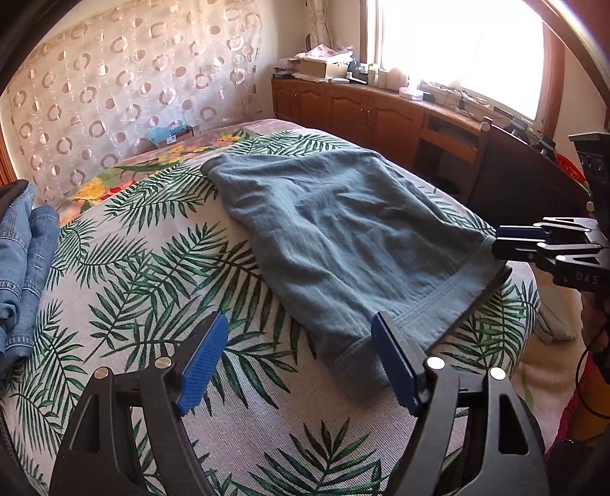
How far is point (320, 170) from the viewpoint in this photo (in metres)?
0.27

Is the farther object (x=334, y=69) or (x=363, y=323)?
(x=334, y=69)

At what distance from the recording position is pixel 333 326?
130mm

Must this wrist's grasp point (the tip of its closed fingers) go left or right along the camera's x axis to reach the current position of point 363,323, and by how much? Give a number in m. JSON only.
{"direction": "right", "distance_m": 0.038}

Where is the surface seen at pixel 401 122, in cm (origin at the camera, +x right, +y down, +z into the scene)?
(56.8, -75.0, 107.1)

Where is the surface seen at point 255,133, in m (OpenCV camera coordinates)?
(-0.229, -0.651, 1.109)

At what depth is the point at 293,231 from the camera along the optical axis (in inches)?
7.05

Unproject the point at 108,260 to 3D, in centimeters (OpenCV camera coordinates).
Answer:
(-20.1, 0.3, 19.0)

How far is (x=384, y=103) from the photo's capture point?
3.540 feet

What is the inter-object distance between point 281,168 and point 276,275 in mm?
153

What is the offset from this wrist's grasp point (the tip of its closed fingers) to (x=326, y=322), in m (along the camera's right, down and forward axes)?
(0.016, 0.003, 0.003)

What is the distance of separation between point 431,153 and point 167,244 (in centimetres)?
147.3

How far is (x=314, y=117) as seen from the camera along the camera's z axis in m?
1.58

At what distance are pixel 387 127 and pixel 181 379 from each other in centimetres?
146.6

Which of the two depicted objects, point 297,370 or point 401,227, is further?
point 401,227

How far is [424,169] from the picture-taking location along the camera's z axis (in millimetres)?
1234

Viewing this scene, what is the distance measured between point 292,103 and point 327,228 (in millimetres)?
1951

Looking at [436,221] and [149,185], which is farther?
[149,185]

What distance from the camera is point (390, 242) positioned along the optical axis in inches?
7.45

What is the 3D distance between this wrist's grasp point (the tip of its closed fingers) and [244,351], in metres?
0.04

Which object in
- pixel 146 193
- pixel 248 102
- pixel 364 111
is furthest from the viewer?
pixel 248 102

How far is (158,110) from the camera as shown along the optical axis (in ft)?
4.36

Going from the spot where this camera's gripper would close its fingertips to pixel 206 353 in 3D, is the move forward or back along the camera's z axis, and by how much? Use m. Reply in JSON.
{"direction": "back", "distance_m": 0.046}

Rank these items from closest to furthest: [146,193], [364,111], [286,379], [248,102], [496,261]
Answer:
[286,379] < [496,261] < [146,193] < [364,111] < [248,102]

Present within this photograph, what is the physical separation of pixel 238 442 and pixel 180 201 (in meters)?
0.25

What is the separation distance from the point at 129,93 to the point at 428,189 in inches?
78.84

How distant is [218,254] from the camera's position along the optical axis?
195mm
